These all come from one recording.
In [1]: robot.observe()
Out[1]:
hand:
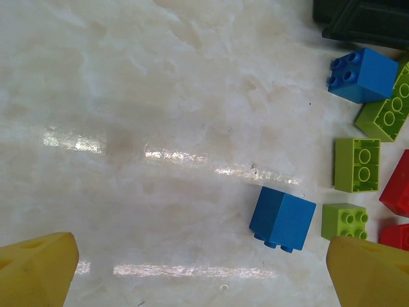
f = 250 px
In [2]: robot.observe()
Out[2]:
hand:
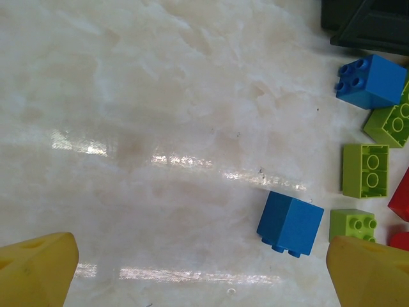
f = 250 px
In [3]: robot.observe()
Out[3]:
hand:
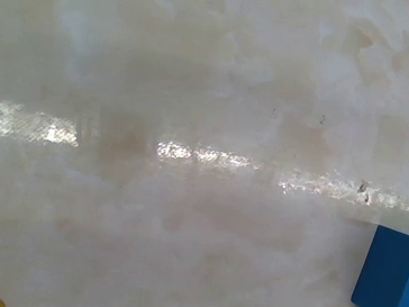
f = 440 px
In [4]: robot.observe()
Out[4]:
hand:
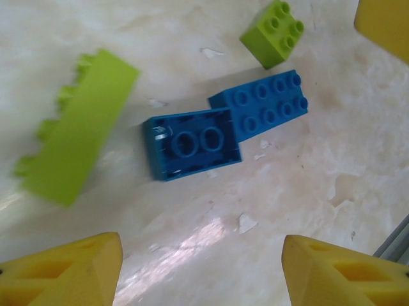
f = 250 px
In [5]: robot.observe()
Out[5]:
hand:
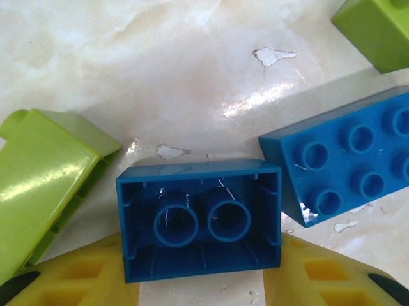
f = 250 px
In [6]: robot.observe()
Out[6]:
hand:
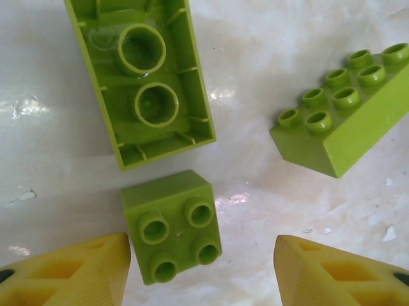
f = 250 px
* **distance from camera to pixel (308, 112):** 4 in
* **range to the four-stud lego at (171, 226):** 3 in
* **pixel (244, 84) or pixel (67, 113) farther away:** pixel (244, 84)
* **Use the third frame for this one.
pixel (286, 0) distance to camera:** 7 in
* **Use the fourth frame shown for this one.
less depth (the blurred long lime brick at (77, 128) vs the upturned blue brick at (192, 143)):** the blurred long lime brick
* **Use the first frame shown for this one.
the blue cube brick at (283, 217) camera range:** 7 in
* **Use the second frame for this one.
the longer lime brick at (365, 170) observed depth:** 9 in
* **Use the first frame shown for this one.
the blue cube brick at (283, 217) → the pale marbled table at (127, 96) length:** 6 in
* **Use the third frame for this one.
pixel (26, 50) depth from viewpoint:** 7 in
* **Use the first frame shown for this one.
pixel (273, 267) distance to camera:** 9 in
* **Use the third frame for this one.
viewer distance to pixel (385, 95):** 8 in
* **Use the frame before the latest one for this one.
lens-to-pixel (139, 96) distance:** 4 in
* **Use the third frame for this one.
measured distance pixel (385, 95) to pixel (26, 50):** 6 in
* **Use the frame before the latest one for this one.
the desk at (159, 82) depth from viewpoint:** 4 in
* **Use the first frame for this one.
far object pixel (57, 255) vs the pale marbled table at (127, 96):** the pale marbled table at (127, 96)
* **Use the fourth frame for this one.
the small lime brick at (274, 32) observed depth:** 6 in
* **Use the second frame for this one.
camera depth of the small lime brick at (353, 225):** 8 in
